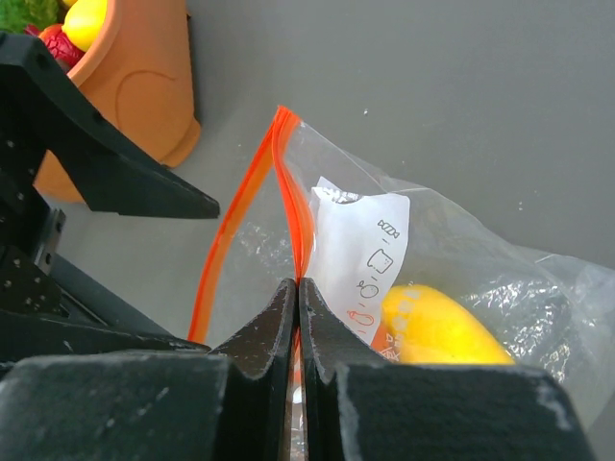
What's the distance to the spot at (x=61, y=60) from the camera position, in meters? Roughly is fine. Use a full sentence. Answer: Relative to the camera, the spot at (x=61, y=60) sits at a depth of 0.42 meters.
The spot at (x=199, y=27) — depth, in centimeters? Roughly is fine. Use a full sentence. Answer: The distance between the lens and the spot at (x=199, y=27) is 58 centimeters.
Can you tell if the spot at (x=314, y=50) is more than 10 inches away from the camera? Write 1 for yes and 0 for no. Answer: 1
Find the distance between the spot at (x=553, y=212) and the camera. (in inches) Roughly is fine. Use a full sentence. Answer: The spot at (x=553, y=212) sits 12 inches from the camera.
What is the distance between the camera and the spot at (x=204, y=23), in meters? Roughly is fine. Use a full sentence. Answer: The spot at (x=204, y=23) lies at roughly 0.58 meters from the camera.
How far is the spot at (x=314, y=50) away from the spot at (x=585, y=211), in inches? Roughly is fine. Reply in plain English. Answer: Straight-line distance, the spot at (x=314, y=50) to the spot at (x=585, y=211): 14 inches.
